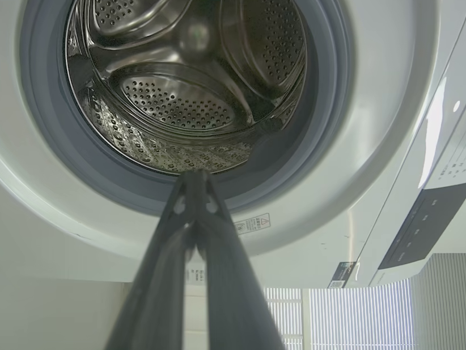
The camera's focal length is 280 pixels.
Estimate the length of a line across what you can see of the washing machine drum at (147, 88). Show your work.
True size ≈ 34.3 cm
Opposite edges: (24, 88), (347, 88)
Apparent size = 347 - 24 = 323 px
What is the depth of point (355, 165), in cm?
33.0
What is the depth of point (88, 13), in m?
0.599
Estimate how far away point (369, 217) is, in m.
0.357
